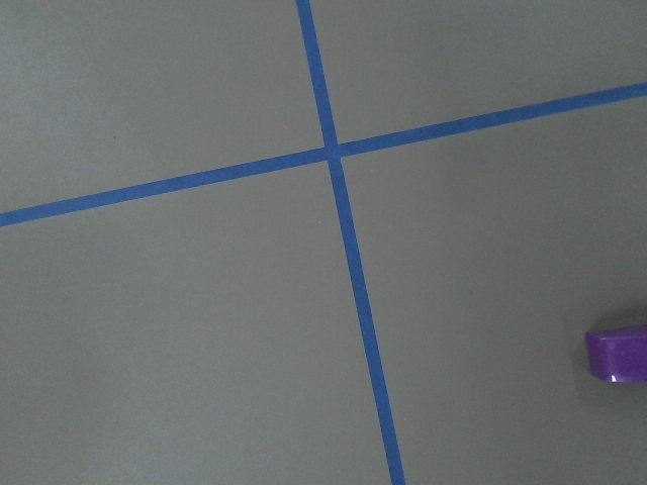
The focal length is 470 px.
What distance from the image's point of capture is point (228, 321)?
1.140ft

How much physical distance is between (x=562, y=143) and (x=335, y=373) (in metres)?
0.24

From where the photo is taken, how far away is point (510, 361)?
34.1 cm

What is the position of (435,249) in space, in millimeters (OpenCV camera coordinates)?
(81, 3, 344)

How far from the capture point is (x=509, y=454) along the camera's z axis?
339mm

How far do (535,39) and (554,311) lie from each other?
0.654 ft

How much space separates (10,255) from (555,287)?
0.41m

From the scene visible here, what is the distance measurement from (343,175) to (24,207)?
0.24 meters

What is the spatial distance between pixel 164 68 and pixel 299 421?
28.1cm

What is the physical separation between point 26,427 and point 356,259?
0.28 m

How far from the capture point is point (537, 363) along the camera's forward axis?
34.0cm

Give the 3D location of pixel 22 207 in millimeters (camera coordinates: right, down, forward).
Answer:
(-227, -28, 354)

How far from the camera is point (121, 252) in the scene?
351mm

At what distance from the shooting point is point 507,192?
34.3 centimetres

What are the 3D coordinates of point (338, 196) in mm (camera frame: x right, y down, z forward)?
(10, -36, 347)

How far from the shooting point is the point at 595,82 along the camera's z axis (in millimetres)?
342

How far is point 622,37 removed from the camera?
34.2 cm

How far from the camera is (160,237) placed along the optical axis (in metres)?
0.35
